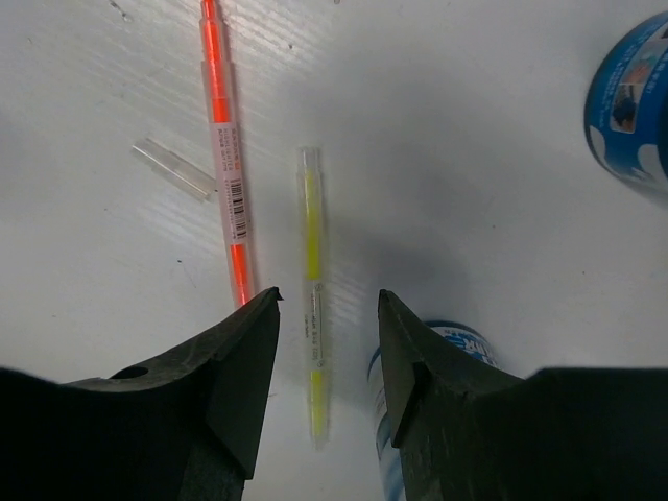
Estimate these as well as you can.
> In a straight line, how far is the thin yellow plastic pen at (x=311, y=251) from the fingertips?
0.035 m.
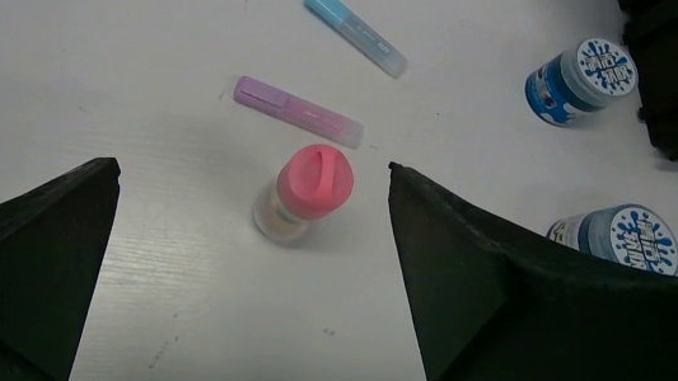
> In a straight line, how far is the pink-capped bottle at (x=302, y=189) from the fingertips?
0.147 m.
